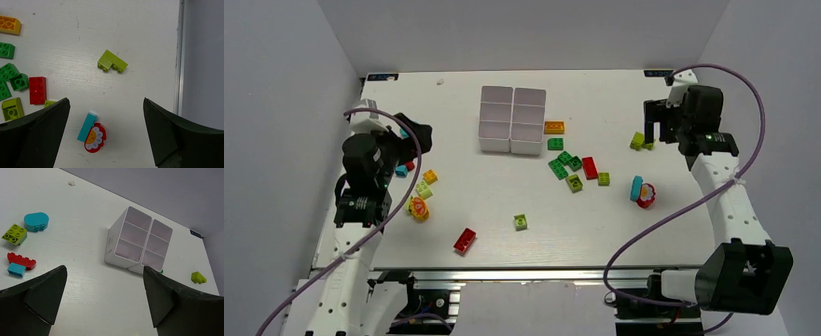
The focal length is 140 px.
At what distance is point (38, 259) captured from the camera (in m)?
0.368

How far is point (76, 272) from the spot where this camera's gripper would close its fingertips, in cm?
27.4

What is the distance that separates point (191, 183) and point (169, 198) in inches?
3.94

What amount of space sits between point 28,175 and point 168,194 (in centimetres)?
55.9

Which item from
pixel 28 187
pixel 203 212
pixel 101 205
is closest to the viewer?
pixel 28 187

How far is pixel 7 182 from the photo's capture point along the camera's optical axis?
0.407 m

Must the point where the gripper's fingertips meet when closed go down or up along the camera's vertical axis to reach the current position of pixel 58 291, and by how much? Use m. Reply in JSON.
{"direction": "down", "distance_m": 0.018}

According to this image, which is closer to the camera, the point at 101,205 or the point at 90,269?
the point at 90,269

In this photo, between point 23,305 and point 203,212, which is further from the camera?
point 203,212

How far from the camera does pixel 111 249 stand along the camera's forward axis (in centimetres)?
43.0

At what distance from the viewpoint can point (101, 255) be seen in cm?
46.5

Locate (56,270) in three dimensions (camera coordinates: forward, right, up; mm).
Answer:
(125, -48, -16)

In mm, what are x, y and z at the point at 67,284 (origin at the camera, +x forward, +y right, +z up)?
(379, -117, -86)

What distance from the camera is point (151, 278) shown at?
11.8cm

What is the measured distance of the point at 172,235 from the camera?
71.5 centimetres

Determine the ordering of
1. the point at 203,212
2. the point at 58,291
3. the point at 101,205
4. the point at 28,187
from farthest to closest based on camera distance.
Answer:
the point at 203,212
the point at 101,205
the point at 28,187
the point at 58,291

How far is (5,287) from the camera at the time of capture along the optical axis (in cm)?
31.2

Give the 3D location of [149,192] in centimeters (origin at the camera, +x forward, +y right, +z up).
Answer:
(60.7, 18.1, 27.1)

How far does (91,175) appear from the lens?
1.793 ft

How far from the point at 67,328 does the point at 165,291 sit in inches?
13.02

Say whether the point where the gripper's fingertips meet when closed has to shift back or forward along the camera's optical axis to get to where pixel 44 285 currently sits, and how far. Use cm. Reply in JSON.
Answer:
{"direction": "back", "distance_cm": 5.1}

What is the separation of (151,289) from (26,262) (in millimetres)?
315

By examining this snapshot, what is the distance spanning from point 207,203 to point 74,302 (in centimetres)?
73.3

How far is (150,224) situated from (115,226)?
11.4cm

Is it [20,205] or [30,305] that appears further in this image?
[20,205]

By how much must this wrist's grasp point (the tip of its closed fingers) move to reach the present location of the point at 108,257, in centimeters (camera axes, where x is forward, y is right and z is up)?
(29.3, 0.1, 0.1)

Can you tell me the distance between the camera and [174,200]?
646mm
